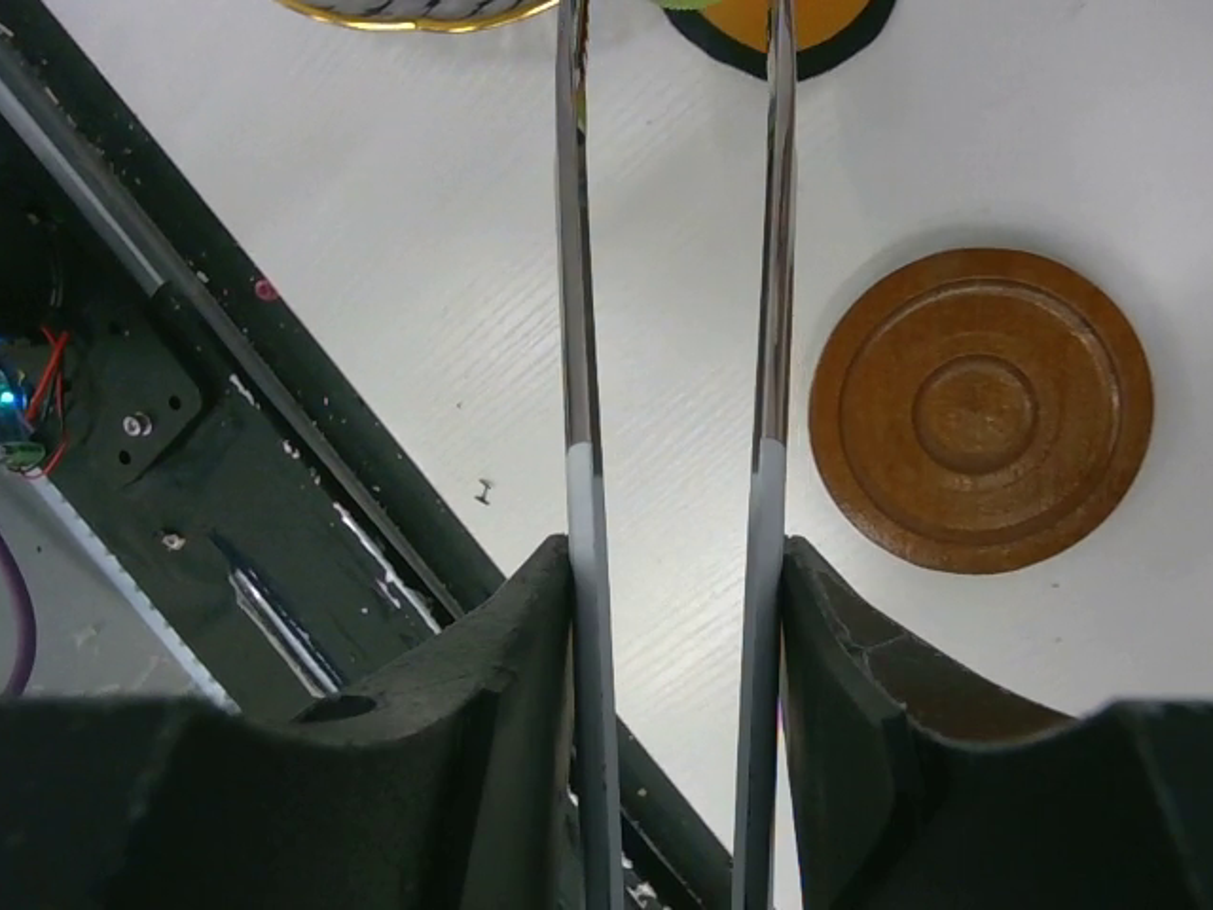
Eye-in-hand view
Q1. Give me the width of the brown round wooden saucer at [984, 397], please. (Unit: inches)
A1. 4.2 inches

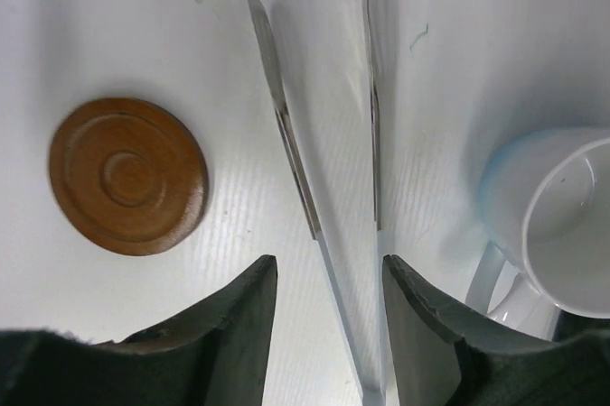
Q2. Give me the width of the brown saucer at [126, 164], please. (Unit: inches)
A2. 4.4 inches

